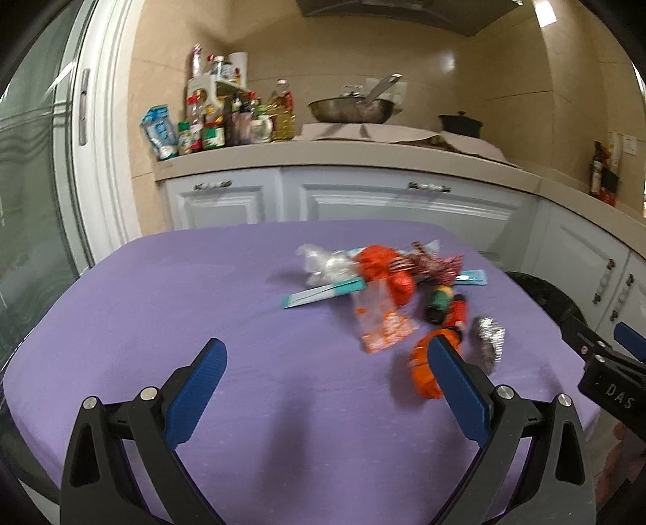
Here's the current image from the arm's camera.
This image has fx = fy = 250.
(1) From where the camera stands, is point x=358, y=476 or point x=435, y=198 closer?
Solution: point x=358, y=476
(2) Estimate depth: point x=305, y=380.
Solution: 18.4 cm
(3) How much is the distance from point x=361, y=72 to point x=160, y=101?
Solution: 86.8 cm
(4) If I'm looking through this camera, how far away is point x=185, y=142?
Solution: 58.2 cm
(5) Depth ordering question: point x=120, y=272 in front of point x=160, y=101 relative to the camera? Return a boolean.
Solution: true
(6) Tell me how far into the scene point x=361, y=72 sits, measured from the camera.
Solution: 87.2 cm
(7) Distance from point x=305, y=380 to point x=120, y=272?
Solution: 39.2 cm
